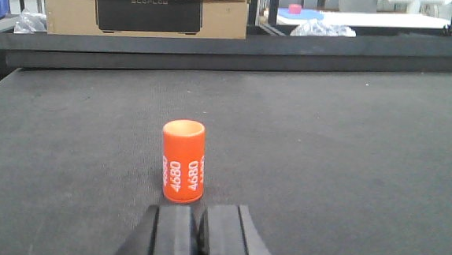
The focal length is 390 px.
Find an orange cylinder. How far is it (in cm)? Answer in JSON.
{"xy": [183, 135], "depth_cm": 39.6}
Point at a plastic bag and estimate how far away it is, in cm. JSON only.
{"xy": [31, 22], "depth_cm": 123.0}
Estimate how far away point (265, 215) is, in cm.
40.5
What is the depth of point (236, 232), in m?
0.10
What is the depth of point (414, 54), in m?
0.94
